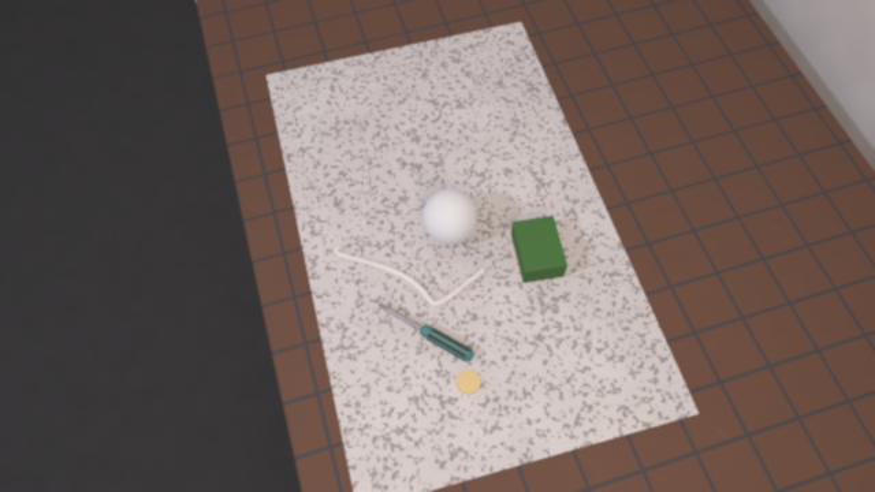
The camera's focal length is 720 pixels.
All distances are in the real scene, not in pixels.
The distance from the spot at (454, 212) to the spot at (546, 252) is 100 millimeters.
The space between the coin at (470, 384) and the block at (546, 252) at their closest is 107 millimeters.
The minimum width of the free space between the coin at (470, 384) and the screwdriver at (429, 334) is 7 millimeters.
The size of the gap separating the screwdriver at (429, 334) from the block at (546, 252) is 91 millimeters.
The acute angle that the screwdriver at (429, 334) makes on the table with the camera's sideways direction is 32°.
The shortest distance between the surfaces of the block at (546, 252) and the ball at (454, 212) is 36 millimeters.
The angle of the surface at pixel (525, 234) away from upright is 90°.
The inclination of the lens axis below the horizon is 61°.
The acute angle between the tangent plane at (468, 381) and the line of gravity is 90°.
